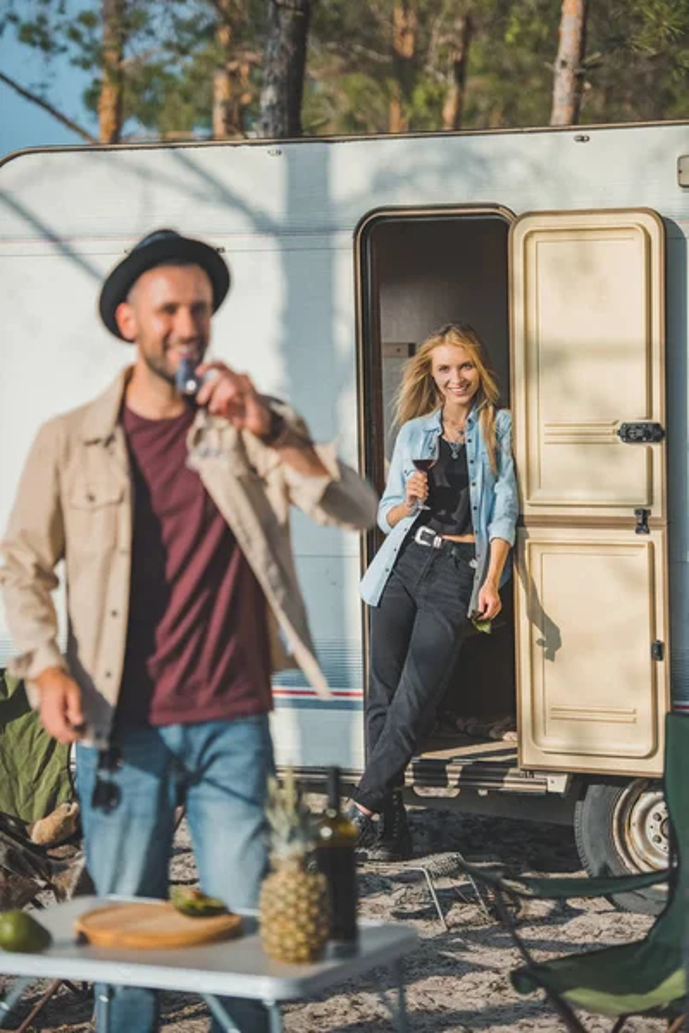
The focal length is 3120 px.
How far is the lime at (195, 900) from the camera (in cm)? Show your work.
Endpoints: (177, 888), (224, 914)
True size ≈ 10.0 cm
Size in pixels = sqrt((224 - 177)^2 + (914 - 888)^2) = 54 px
Distance = focal length * true size / size in pixels = 3120 * 10.0 / 54 = 577.8 cm
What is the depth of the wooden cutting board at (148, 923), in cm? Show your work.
Endpoints: (75, 925), (242, 925)
True size ≈ 30.2 cm
Size in pixels = 242 - 75 = 167 px
Distance = focal length * true size / size in pixels = 3120 * 30.2 / 167 = 564.2 cm
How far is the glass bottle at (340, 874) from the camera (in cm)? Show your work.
Endpoints: (335, 768), (338, 957)
True size ≈ 34.9 cm
Size in pixels = sqrt((338 - 335)^2 + (957 - 768)^2) = 189 px
Distance = focal length * true size / size in pixels = 3120 * 34.9 / 189 = 576.1 cm
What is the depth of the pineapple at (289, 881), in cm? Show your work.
Endpoints: (292, 774), (290, 964)
True size ≈ 33.5 cm
Size in pixels = sqrt((292 - 290)^2 + (964 - 774)^2) = 190 px
Distance = focal length * true size / size in pixels = 3120 * 33.5 / 190 = 550.1 cm
